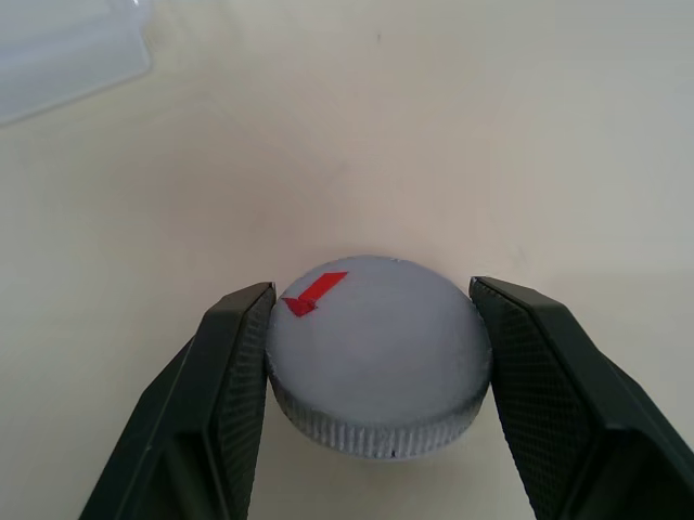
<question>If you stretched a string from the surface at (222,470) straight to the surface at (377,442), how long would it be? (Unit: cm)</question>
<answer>2.6 cm</answer>
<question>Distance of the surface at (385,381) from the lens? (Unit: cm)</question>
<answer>7.8 cm</answer>
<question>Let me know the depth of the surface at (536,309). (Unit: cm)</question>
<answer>7.4 cm</answer>
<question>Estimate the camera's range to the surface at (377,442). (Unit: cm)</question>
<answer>7.3 cm</answer>
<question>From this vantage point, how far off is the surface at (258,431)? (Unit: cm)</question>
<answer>7.8 cm</answer>
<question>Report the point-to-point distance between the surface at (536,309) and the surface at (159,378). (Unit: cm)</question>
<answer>6.2 cm</answer>
